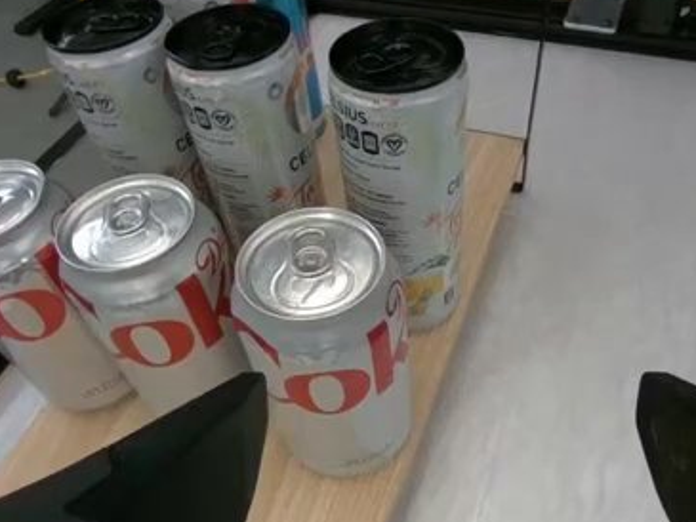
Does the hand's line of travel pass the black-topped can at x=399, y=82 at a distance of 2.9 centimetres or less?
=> No
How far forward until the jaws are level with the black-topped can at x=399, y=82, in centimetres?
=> The black-topped can at x=399, y=82: 15.0 centimetres.
